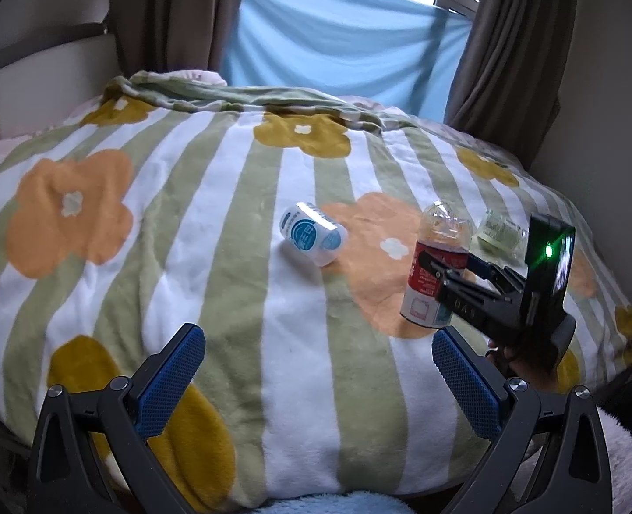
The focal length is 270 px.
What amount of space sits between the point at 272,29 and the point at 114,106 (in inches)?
29.36

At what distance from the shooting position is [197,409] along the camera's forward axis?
201 millimetres

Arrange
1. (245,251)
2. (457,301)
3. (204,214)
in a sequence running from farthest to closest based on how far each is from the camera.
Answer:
(204,214)
(245,251)
(457,301)

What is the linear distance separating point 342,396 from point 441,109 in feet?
4.65

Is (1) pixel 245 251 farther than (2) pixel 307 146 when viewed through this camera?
No

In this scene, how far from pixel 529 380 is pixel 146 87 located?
988mm

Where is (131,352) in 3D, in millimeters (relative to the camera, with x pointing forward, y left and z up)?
(220, 193, -101)

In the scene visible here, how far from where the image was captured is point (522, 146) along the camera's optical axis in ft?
3.38

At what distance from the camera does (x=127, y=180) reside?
0.39 meters

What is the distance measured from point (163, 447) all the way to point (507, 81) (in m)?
1.55

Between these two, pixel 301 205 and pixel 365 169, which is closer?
pixel 301 205

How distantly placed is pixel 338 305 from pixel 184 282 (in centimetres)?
19.0

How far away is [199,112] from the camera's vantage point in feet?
2.04

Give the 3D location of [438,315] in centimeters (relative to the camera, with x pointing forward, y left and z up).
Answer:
(27.2, -13.5, -6.5)

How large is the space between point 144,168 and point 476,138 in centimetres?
125.6

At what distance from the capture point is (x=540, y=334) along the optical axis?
0.14 m

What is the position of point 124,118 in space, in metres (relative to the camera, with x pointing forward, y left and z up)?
(0.486, 0.487, 0.344)

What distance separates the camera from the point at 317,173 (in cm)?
51.7

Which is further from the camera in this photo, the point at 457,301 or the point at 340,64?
the point at 340,64

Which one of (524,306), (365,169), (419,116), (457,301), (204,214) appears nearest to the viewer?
(524,306)

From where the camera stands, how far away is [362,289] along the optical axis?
342 mm

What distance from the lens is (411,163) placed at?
61.8cm

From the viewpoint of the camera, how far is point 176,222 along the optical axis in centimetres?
36.4
